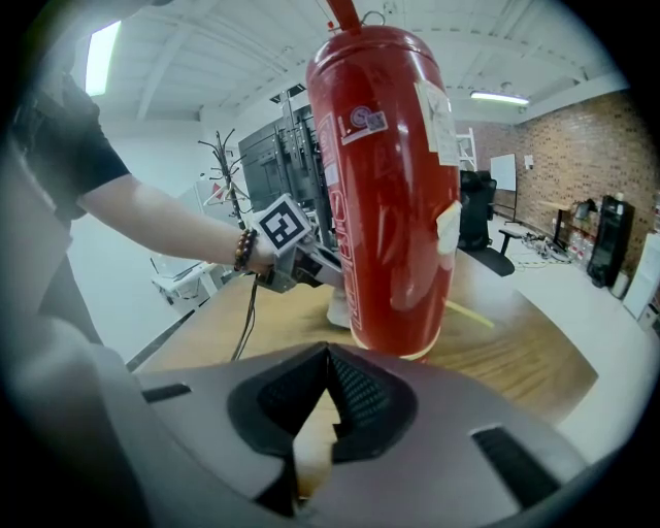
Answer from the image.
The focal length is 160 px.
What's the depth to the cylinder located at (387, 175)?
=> The camera is 8.8 cm from the cylinder located at (387, 175).
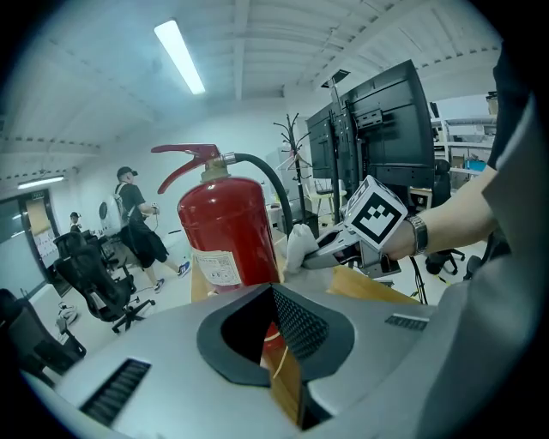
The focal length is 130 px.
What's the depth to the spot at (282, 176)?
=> The camera is 188.7 cm from the spot at (282, 176).
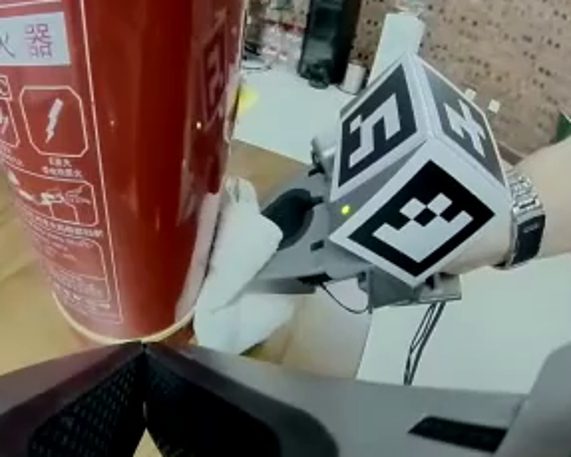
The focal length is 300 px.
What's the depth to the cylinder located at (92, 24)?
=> The camera is 5.5 cm from the cylinder located at (92, 24).
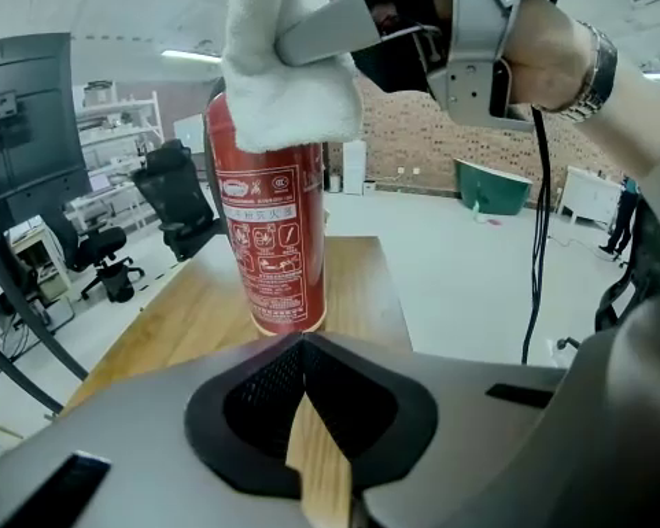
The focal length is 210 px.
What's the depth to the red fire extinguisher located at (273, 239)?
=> The camera is 20.9 cm from the red fire extinguisher located at (273, 239).
